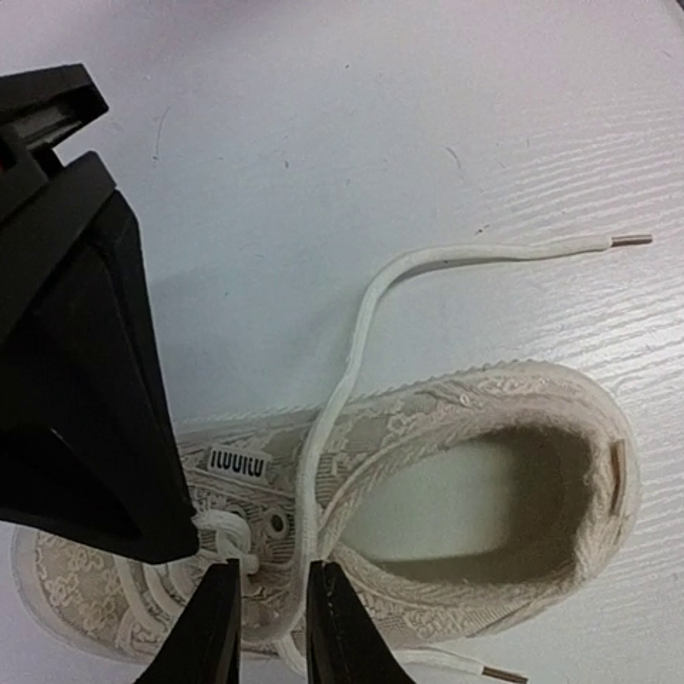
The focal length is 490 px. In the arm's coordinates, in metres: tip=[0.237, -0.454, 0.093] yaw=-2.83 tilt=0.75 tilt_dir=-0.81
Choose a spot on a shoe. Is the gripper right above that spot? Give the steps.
Shoe: at (294, 488)
Going straight down, the gripper lands at: (281, 578)
Gap right in the picture ≈ -0.006 m (measured in the arm's xy plane; from this camera angle, the point appears right of the landing spot)
Gap up in the picture ≈ 0.018 m
Picture right, in the arm's axes = (cos(yaw), sin(yaw)) = (cos(-2.83), sin(-2.83)) = (-0.952, -0.307)
Picture up, in the arm's axes = (-sin(yaw), cos(yaw)) = (0.307, -0.952)
Move = gap right × picture right + gap up × picture up = -0.006 × (-0.952, -0.307) + 0.018 × (0.307, -0.952) = (0.011, -0.015) m
Goal = tip + move = (0.237, -0.454) + (0.011, -0.015) = (0.248, -0.469) m
Distance to move = √(0.011² + (-0.015)²) = 0.019 m
Lined up (within 0.02 m)? 0.019 < 0.02, so yes
